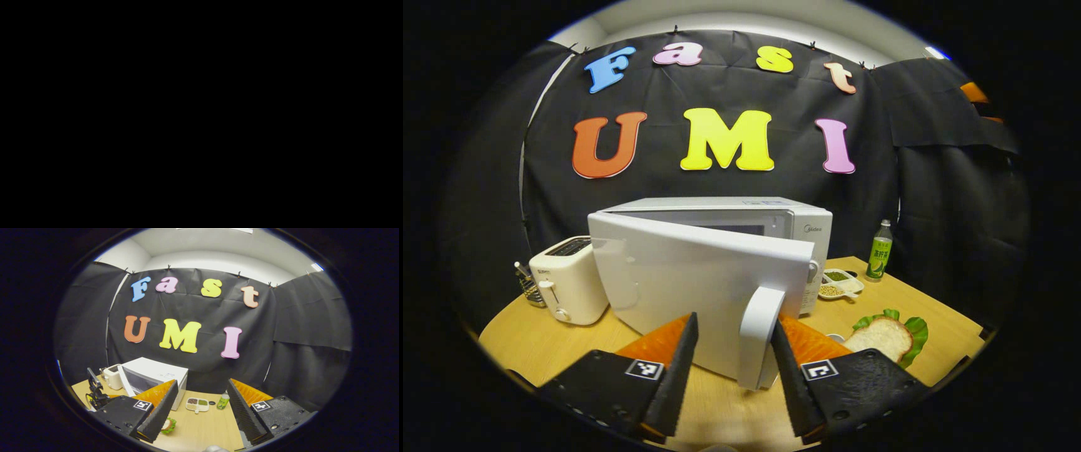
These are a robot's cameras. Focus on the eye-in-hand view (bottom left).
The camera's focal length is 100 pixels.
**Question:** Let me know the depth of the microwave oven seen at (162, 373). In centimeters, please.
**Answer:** About 56.0 cm from the camera.

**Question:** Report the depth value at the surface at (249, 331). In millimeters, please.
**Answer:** About 830 mm from the camera.

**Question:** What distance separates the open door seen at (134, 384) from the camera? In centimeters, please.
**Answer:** Around 55.2 cm.

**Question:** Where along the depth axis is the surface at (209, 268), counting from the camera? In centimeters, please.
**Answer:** Roughly 84.7 cm.

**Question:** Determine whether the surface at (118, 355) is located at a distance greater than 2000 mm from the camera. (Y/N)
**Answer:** N

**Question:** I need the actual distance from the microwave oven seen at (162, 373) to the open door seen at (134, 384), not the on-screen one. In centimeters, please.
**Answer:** Somewhere around 27.8 cm.

